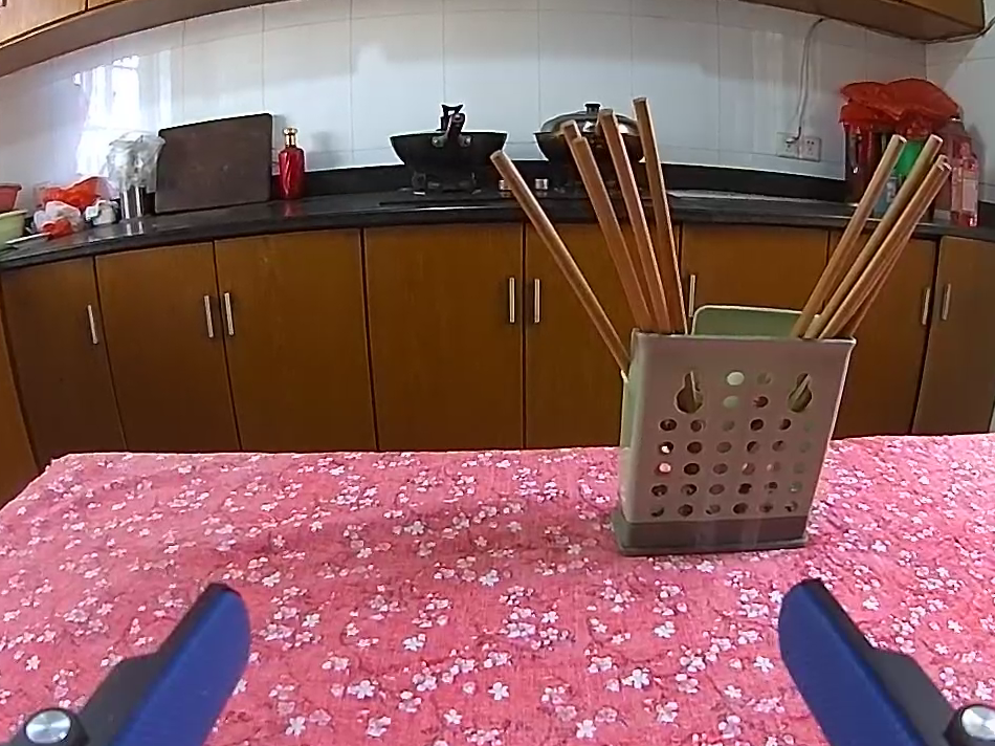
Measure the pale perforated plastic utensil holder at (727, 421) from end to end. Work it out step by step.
Real span ≈ 15.7 cm
Edges: (721, 550), (744, 308)
Apparent span = √((744 − 721)² + (550 − 308)²) = 243 px
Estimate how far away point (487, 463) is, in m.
0.512
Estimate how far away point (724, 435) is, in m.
0.366
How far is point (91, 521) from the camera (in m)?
0.408
